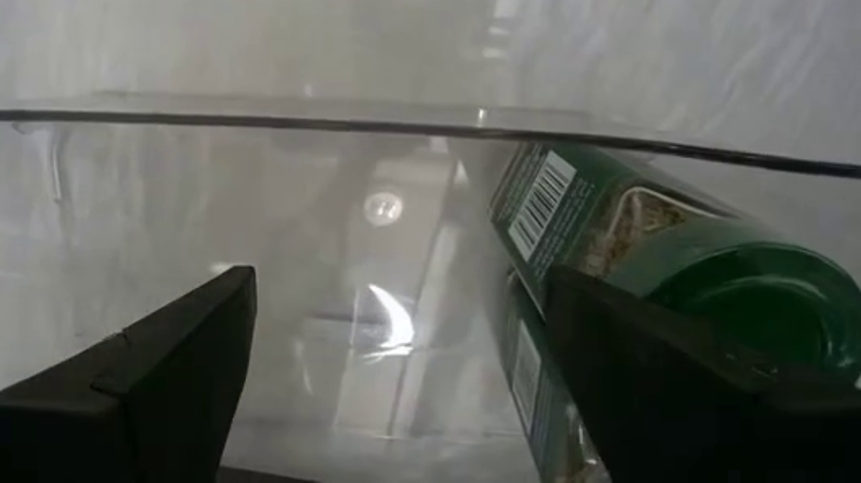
Input: Which direction, left or right, aligns the end effector with the green-lidded jar near (713,265)?
Output: right
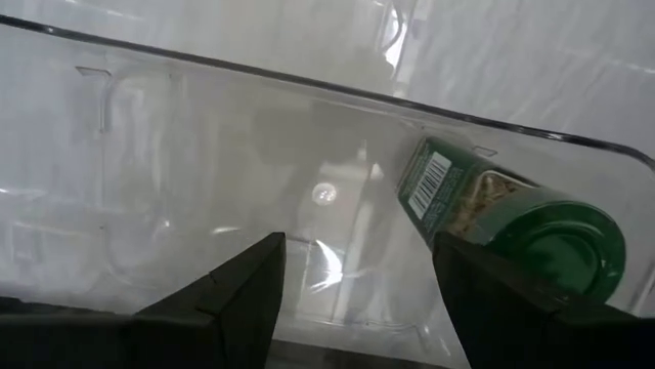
Input: Which direction, left or right, aligns the end effector with the green-lidded spice jar near (526,215)?
Output: right
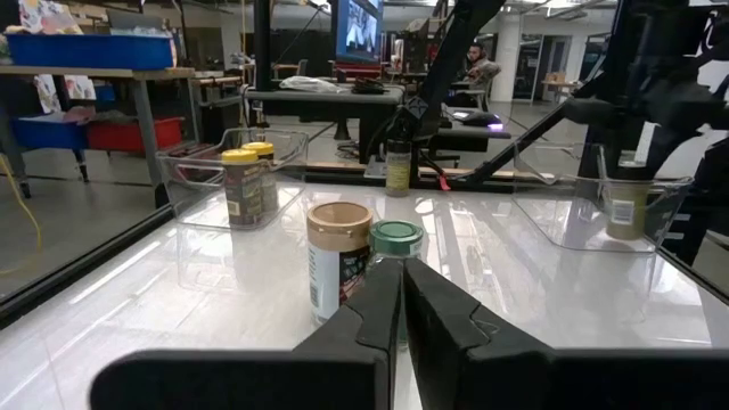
Input: Which direction, left or right, aligns the end effector with the tan-lidded jar near (337,220)?
Output: left
